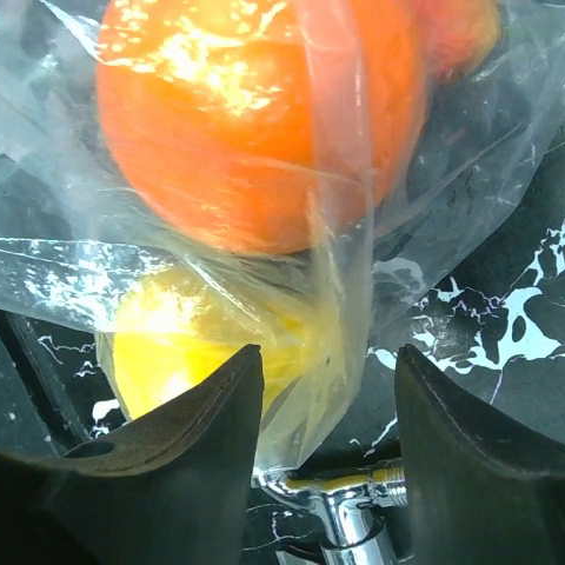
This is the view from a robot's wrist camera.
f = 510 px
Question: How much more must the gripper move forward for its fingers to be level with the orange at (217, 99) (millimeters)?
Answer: around 16 millimeters

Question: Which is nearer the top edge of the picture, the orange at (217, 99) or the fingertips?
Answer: the orange at (217, 99)

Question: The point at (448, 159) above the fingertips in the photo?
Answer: yes

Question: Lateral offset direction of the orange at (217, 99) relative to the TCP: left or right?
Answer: left

